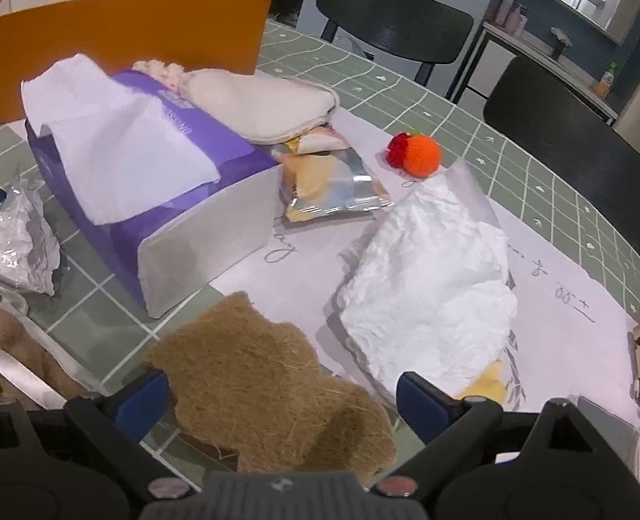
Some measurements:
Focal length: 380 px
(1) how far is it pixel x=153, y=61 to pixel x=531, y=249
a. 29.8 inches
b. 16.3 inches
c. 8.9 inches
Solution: b
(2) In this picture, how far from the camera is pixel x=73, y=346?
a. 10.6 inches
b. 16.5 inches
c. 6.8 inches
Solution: c
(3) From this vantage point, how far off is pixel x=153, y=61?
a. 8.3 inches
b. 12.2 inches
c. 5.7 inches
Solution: b
